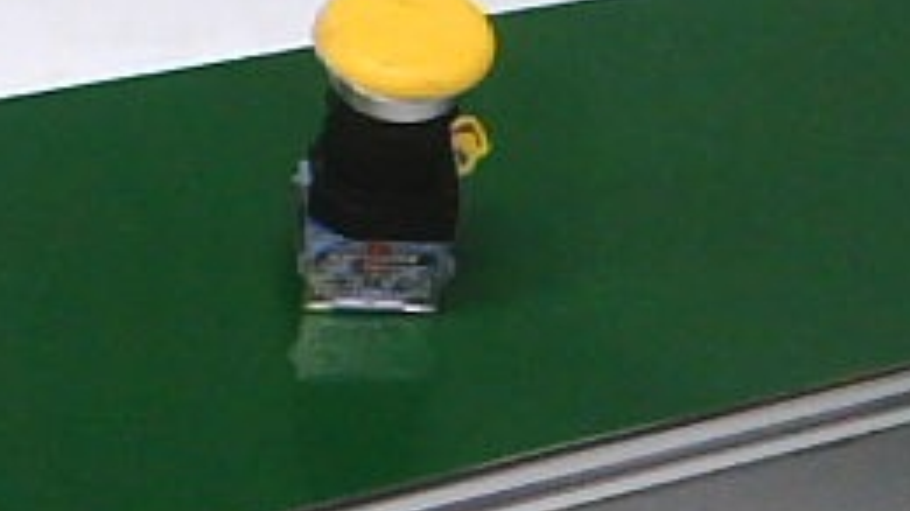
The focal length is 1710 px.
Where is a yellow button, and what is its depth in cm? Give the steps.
Location: (393, 36)
Endpoints: (316, 38), (491, 38)
Apparent span = 491 − 316 = 175 px
Physical span ≈ 3.7 cm
Distance = focal length × physical span ÷ apparent span = 1710 × 3.7 ÷ 175 = 36.2 cm
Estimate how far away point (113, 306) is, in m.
0.40
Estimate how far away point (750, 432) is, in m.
0.39
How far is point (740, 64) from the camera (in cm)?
46.8
